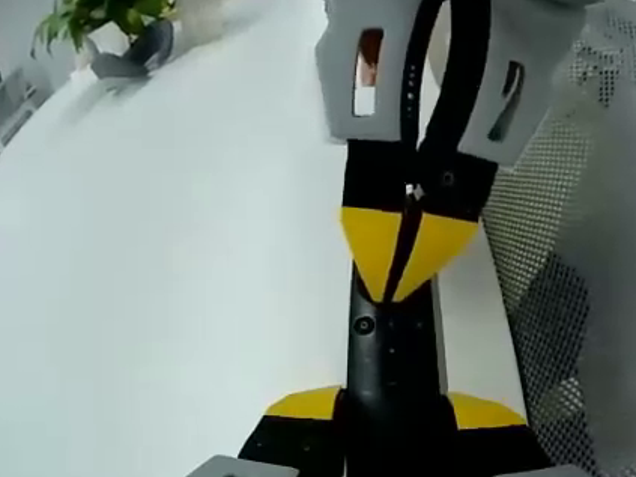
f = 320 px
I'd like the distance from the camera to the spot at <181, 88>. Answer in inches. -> Roughly 15.0 in.
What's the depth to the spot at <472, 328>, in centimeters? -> The depth is 14.1 cm.
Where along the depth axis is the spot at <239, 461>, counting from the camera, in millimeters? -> It's roughly 65 mm from the lens.
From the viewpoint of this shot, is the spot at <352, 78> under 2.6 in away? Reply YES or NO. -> NO
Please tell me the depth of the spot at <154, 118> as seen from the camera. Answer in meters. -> That's 0.337 m.
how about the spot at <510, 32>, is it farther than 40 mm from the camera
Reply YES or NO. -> YES
